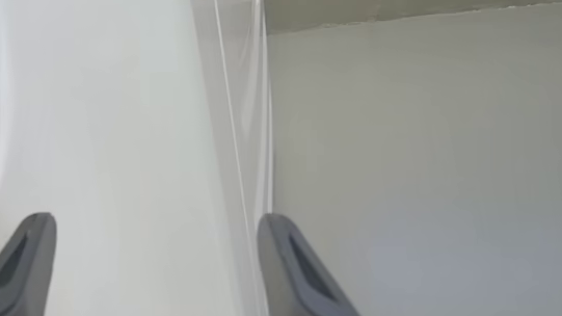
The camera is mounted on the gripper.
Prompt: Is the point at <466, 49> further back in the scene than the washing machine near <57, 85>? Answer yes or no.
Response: yes

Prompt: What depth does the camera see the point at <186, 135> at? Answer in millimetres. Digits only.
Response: 195

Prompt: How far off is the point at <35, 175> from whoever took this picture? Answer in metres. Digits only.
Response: 0.206

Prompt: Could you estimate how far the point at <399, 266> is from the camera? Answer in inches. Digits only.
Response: 21.2

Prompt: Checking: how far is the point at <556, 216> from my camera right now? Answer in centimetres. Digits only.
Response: 57.9

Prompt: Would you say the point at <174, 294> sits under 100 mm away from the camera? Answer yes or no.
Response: no

